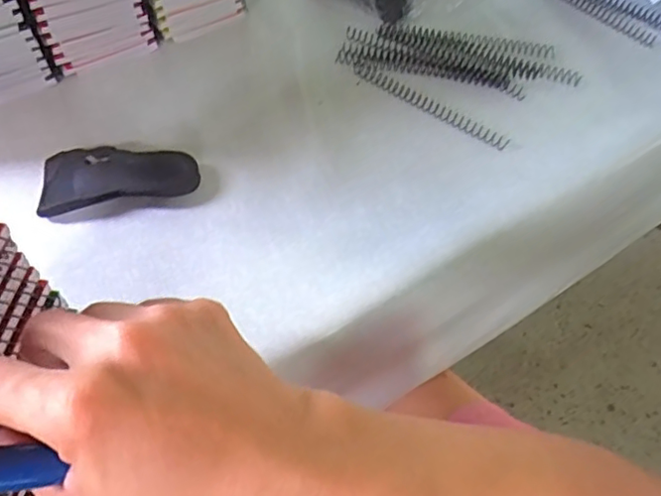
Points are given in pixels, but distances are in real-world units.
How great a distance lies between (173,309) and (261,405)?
4.6 centimetres

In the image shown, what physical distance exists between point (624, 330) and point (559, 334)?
0.153 m

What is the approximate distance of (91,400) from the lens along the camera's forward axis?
16.2cm

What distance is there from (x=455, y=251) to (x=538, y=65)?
227 mm

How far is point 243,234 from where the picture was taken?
1.404 feet

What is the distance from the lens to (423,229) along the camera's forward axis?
0.438m

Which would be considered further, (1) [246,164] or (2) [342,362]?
(1) [246,164]

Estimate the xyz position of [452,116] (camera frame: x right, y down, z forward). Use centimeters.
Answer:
(10.6, -11.5, 49.6)

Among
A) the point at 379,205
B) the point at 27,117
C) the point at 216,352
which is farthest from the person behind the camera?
the point at 27,117

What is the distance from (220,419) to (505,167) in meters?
0.361

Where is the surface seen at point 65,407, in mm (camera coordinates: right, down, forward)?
(-75, 45, 160)

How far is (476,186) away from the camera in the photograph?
460mm

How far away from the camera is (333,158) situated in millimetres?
473

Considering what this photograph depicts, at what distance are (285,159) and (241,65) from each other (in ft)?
0.415

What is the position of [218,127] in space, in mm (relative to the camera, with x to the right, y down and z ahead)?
(-96, -104, 488)

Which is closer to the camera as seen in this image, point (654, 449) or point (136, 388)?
point (136, 388)

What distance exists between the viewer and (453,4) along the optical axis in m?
0.552

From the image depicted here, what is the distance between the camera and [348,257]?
421 mm

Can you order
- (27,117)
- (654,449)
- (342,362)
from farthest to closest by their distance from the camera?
(654,449) > (27,117) > (342,362)

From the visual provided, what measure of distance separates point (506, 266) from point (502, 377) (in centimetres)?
78.0

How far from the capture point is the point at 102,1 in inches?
19.15

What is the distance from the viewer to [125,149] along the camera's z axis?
0.458 meters

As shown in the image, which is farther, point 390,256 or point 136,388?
point 390,256
